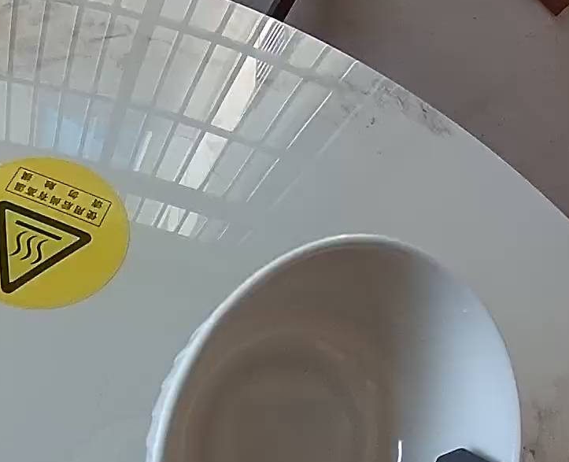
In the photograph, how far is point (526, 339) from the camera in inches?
16.22

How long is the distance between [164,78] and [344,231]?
0.170 metres

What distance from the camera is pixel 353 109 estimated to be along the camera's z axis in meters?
0.439

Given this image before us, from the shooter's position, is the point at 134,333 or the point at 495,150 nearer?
the point at 134,333

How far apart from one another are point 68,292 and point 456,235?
330 millimetres

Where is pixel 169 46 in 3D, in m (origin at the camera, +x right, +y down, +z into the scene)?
(-0.082, -0.155, 0.368)

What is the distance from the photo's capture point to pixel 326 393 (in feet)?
0.500

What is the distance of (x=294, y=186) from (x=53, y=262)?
6.88 inches

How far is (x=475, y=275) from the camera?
1.342ft

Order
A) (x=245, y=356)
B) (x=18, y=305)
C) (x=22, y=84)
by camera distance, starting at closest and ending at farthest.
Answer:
(x=245, y=356) → (x=18, y=305) → (x=22, y=84)

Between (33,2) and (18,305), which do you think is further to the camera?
(33,2)

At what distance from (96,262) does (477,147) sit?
1.526ft

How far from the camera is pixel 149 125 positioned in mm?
310

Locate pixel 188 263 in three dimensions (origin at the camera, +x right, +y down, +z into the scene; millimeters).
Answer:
(-53, 18, 267)

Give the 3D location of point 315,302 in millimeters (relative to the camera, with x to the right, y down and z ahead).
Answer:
(9, 22, 148)

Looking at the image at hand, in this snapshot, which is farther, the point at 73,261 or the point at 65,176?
the point at 65,176

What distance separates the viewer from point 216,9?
17.02 inches

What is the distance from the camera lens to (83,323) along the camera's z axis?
0.219 metres

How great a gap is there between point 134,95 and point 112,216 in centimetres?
10.7

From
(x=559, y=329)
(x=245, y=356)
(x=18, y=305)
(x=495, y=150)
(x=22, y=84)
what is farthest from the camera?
(x=495, y=150)

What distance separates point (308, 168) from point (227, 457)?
0.837ft

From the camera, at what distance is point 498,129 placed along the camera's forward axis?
48.78 inches

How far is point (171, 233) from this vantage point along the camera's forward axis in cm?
27.2
